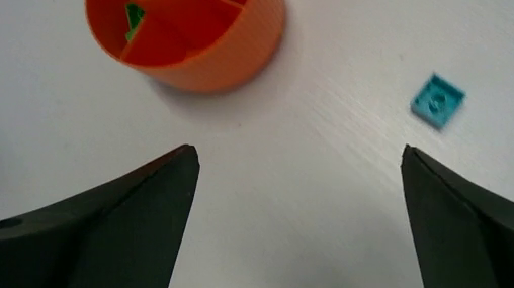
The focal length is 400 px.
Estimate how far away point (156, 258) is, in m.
0.112
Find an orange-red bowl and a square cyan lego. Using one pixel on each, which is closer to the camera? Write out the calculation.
Orange-red bowl: at (209, 55), depth ≈ 28.6 cm
Square cyan lego: at (437, 100), depth ≈ 32.0 cm
Compare the depths: 28.6 < 32.0
Closer to the camera: orange-red bowl
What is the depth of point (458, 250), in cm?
9.4
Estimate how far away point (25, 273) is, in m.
0.062
